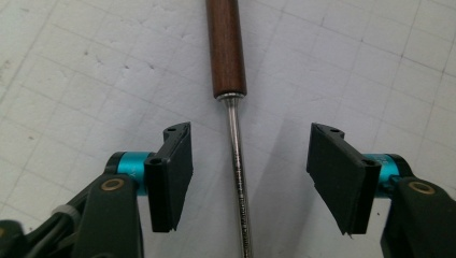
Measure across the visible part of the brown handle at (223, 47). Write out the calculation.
Real size ≈ 1.6 cm
Endpoints: (210, 49), (241, 46)
Apparent size = √((241 − 210)² + (49 − 46)²) = 31 px
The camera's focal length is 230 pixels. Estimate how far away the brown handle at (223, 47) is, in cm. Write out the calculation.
Depth = focal length × real size ÷ apparent size = 230 × 1.6 ÷ 31 = 11.9 cm
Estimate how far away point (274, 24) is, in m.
0.134
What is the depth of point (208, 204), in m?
0.120
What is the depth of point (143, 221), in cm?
11.8
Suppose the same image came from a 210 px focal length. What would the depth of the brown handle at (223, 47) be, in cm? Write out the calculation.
Depth = focal length × real size ÷ apparent size = 210 × 1.6 ÷ 31 = 10.8 cm
